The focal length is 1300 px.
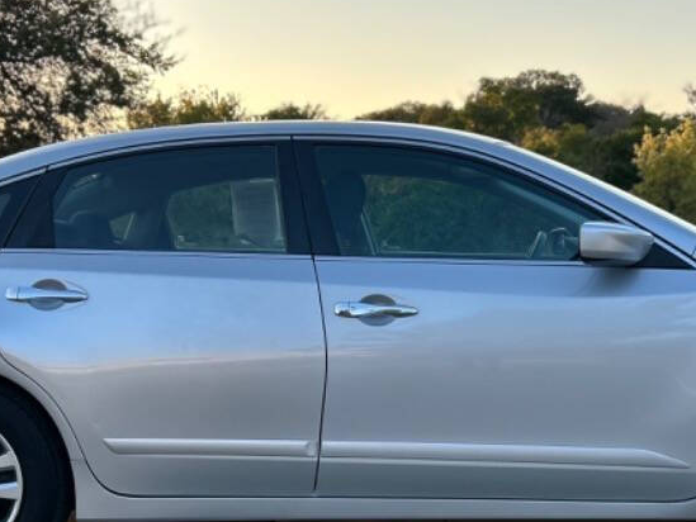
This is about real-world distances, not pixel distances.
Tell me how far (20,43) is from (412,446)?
1822 centimetres

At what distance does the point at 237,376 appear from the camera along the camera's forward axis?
4.57 m

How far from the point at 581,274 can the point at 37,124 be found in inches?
723

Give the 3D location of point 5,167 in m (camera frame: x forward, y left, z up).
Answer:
(5.01, 1.30, 0.35)

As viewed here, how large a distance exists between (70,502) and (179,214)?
3.71 ft

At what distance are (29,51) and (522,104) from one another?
118ft

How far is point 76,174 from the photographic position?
16.2ft

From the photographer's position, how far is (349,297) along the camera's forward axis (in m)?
4.59

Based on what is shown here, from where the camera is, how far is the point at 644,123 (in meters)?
61.2

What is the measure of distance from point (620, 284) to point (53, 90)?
18628 millimetres

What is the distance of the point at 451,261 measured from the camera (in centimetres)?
467

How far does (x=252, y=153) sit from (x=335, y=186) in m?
0.35

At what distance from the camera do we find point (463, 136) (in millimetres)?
4899

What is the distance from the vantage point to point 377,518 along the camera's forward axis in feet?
16.3

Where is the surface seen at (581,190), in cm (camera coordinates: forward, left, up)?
(477, -86, 26)

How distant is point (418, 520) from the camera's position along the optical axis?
5.51 metres

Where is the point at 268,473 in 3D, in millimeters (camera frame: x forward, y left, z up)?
(4620, 285, -759)

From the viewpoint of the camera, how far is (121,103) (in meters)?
22.6
